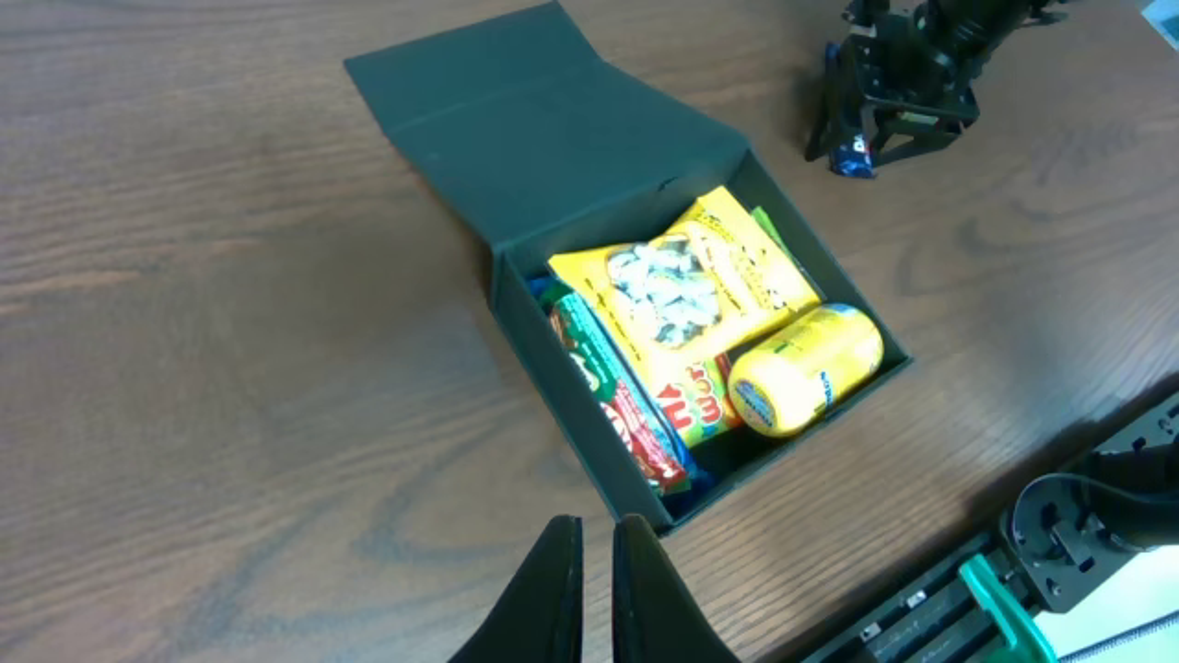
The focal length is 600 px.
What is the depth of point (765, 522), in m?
0.40
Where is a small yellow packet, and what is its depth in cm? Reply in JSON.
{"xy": [689, 291], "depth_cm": 39.6}
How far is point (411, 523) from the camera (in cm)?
35.4
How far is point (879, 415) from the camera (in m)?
0.45
